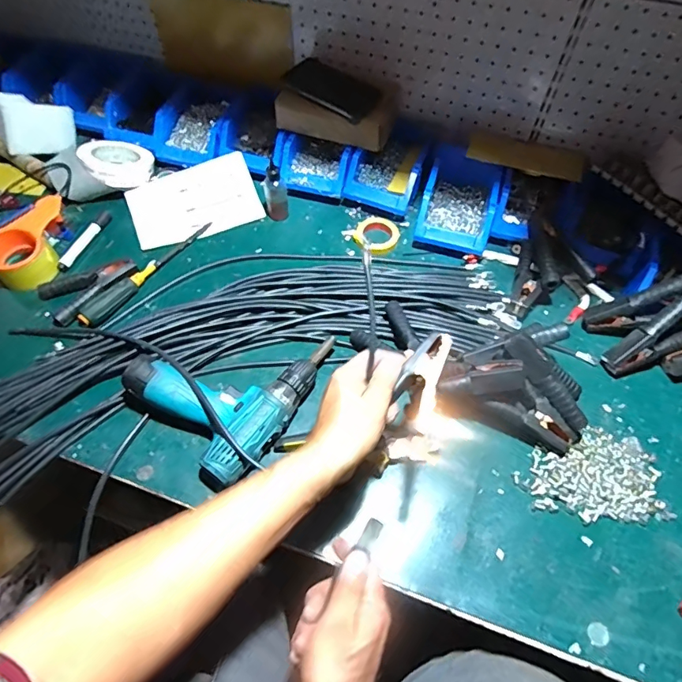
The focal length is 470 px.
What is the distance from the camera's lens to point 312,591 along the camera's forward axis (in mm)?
429

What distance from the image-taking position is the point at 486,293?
0.714 metres

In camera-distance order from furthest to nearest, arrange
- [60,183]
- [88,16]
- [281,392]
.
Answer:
[88,16] → [60,183] → [281,392]

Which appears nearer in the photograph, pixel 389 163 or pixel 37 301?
pixel 37 301

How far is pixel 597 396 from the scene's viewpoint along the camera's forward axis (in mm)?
637

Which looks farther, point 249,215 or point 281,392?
point 249,215

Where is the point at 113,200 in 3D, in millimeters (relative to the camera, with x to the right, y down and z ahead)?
(-392, -243, 808)

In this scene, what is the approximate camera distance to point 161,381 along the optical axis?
57.9cm

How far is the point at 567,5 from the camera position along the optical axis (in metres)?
0.641

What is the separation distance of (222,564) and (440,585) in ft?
0.854

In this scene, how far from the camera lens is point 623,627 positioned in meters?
0.487

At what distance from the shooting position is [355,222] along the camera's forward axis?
80.1 cm

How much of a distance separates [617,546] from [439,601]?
0.710ft

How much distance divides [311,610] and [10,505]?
0.635 meters

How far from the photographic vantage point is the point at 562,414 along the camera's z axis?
57.0 centimetres

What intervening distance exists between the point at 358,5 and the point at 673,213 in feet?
1.885

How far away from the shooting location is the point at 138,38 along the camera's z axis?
36.45 inches

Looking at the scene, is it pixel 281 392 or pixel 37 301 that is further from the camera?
pixel 37 301

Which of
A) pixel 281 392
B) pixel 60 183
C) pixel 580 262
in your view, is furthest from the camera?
pixel 60 183

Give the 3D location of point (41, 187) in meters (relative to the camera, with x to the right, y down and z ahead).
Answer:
(-0.530, -0.272, 0.830)

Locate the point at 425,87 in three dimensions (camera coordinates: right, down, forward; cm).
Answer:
(14.5, -43.2, 79.8)

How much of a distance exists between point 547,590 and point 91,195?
2.889ft

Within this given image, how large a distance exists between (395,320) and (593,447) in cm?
30.1
